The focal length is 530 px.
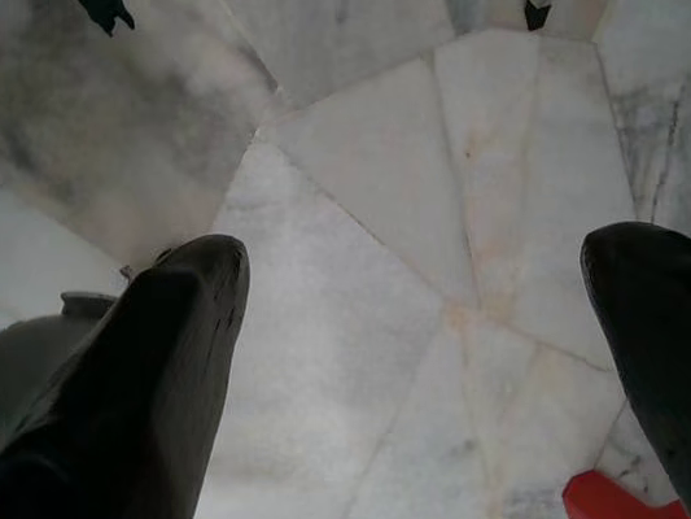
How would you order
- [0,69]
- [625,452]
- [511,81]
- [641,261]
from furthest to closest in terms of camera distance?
[625,452] → [511,81] → [0,69] → [641,261]

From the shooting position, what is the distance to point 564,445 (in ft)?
2.62

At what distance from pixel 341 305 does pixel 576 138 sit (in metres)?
0.40

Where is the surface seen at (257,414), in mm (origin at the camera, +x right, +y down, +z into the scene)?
(-115, 200, 684)

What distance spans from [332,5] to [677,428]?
64.8cm

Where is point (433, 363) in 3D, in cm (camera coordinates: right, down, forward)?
(12.0, 14.2, 72.2)

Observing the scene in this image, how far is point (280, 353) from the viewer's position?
67.8 cm

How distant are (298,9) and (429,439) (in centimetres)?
59.2

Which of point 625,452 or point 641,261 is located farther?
point 625,452

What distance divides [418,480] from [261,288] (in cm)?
35.8

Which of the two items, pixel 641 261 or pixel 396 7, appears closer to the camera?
pixel 641 261

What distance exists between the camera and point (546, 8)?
0.66m

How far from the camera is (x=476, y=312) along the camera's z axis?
72.3cm

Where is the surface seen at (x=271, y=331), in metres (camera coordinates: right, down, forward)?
(-0.095, 0.091, 0.671)

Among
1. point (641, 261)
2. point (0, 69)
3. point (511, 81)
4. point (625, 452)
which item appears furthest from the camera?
point (625, 452)

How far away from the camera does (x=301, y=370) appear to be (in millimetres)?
687

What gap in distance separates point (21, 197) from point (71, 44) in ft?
0.60

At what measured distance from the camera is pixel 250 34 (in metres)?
0.61

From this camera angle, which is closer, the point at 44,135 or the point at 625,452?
the point at 44,135

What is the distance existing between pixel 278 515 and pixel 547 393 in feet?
1.37

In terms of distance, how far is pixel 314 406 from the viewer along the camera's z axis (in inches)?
27.49

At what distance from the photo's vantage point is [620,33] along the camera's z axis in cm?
71.1

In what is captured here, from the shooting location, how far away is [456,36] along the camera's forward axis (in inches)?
26.08
